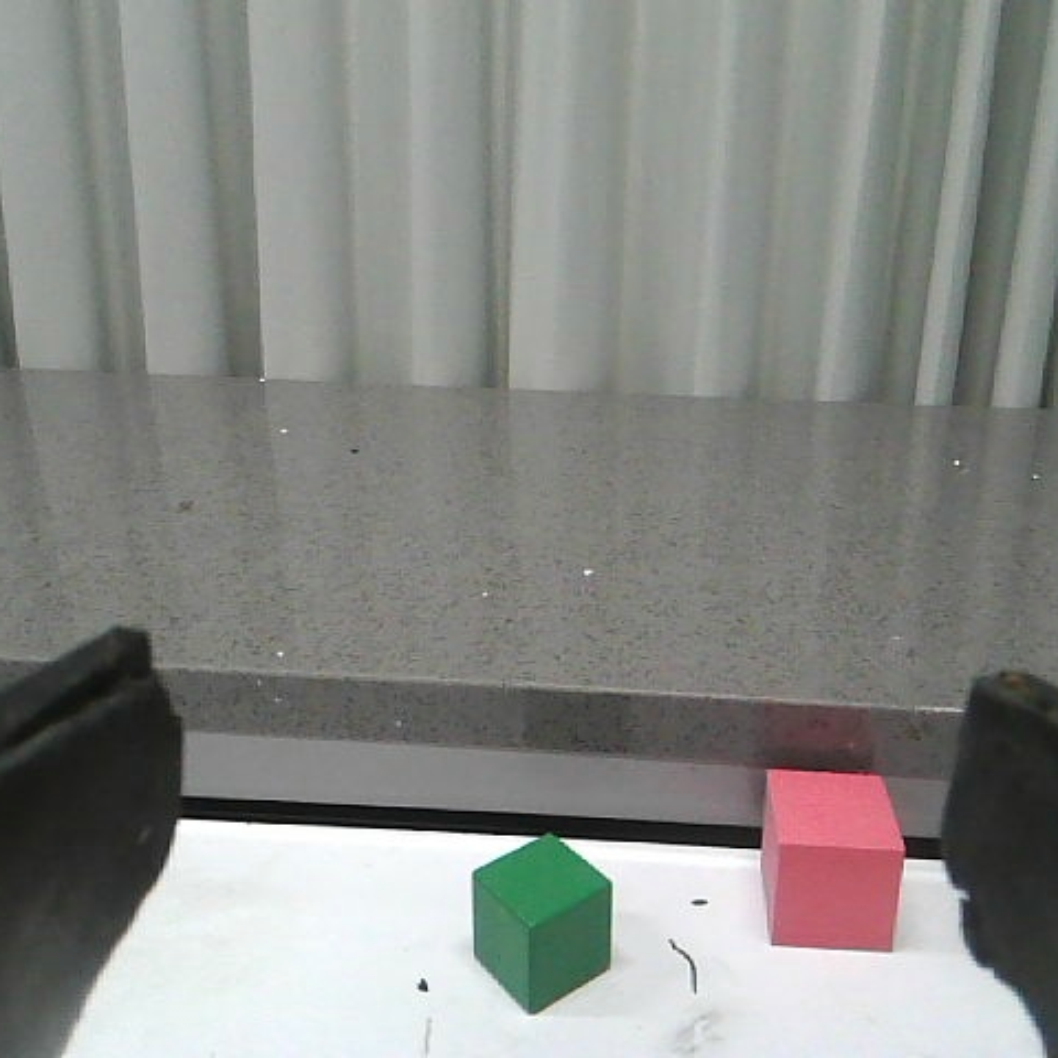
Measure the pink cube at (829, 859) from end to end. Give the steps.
True size ~ 6.7 cm
Opposite edges: (762, 857), (903, 862)
Apparent size = sqrt((903 - 762)**2 + (862 - 857)**2) = 141 px
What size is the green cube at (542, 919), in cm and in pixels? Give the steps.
True size ~ 7.2 cm
Opposite edges: (480, 958), (607, 879)
Apparent size = sqrt((607 - 480)**2 + (958 - 879)**2) = 150 px
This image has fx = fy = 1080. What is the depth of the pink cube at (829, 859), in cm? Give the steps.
Distance = focal length * true size / apparent size = 1080 * 6.7 / 141 = 51.3 cm
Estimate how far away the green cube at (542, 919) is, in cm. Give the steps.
Distance = focal length * true size / apparent size = 1080 * 7.2 / 150 = 51.8 cm
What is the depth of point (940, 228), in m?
1.10
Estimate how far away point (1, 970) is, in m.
0.08
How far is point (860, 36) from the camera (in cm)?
104.2
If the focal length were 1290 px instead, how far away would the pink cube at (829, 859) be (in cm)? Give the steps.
Distance = focal length * true size / apparent size = 1290 * 6.7 / 141 = 61.3 cm
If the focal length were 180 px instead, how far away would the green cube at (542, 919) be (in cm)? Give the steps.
Distance = focal length * true size / apparent size = 180 * 7.2 / 150 = 8.6 cm
